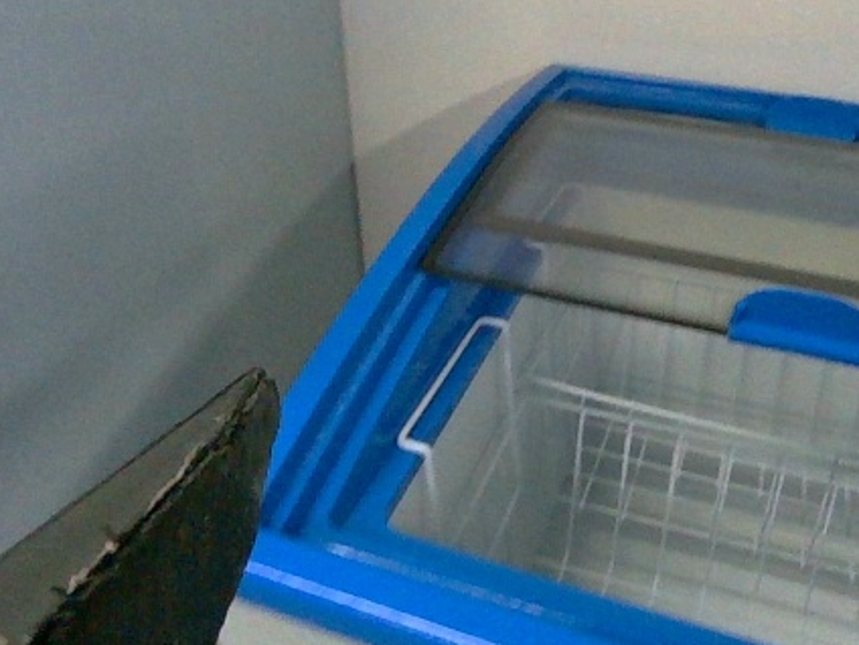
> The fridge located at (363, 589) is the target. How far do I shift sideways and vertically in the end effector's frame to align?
Left: 0.082 m, down: 0.251 m.
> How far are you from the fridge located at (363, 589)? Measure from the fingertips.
0.307 m.
